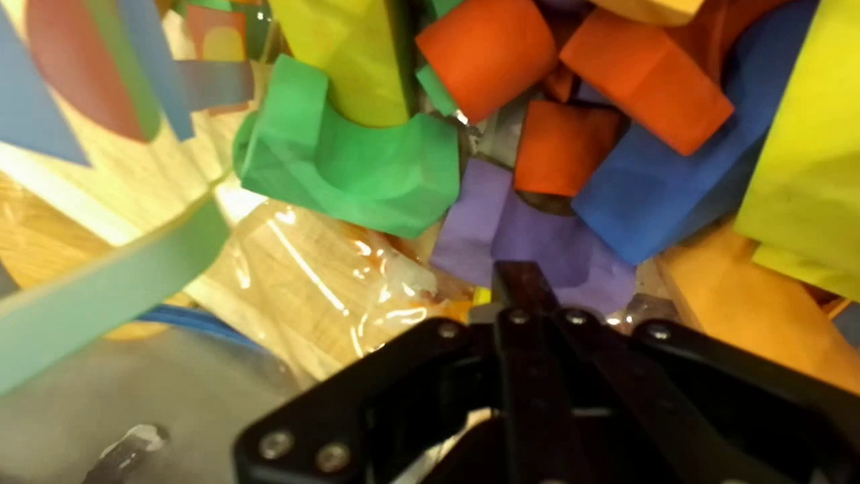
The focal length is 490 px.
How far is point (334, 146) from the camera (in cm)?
18.5
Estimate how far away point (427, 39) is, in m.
0.16
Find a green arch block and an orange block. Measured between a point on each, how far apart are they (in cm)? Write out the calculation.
Green arch block: pixel (371, 175), depth ≈ 18.8 cm
Orange block: pixel (572, 133), depth ≈ 18.6 cm
Difference in the image plane ≈ 7.7 cm
Depth difference = 18.8 − 18.6 = 0.2 cm
Distance = √(difference in the image plane² + depth difference²) = √(7.7² + 0.2²) = 7.7 cm
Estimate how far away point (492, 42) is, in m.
0.16
